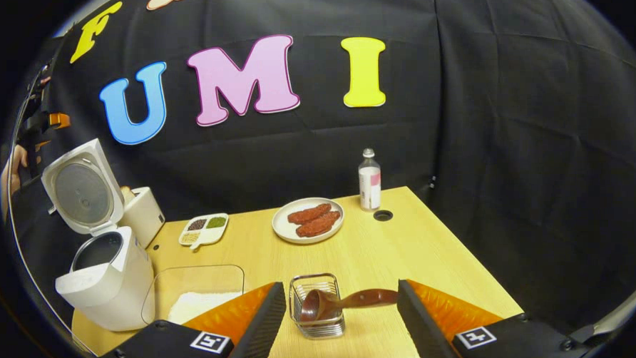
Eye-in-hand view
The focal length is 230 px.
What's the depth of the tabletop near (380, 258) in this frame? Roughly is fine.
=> Around 0.45 m
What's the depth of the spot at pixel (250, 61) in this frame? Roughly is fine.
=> Around 0.63 m
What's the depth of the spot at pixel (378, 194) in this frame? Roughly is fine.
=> Around 0.61 m
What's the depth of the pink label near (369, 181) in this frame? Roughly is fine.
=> Around 0.59 m
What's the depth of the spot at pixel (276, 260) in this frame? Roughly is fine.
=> Around 0.49 m
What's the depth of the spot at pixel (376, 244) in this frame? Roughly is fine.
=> Around 0.49 m
